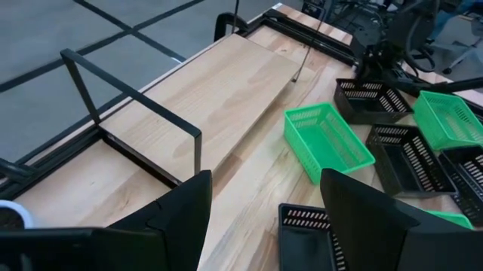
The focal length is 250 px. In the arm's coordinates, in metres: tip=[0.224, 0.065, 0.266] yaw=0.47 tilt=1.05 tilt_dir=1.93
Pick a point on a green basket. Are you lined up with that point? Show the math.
Green basket: pixel (326, 144)
Where the gripper would land, going straight down: below the picture
Offset right in the picture ~ 0.218 m
Offset up in the picture ~ 0.264 m
Picture right, in the arm's axes = (cos(yaw), sin(yaw)) = (cos(0.47), sin(0.47)) = (0.892, 0.453)
Picture up, in the arm's axes = (-sin(yaw), cos(yaw)) = (-0.453, 0.892)
Move = offset right * picture right + offset up * picture up = 0.218 * (0.892, 0.453) + 0.264 * (-0.453, 0.892) = (0.075, 0.334) m
Target = tip + move = (0.224, 0.065) + (0.075, 0.334) = (0.299, 0.399) m
Distance to move = sqrt(0.075**2 + 0.334**2) = 0.342 m
Lined up (within 0.02 m)? 0.342 >= 0.02, so no
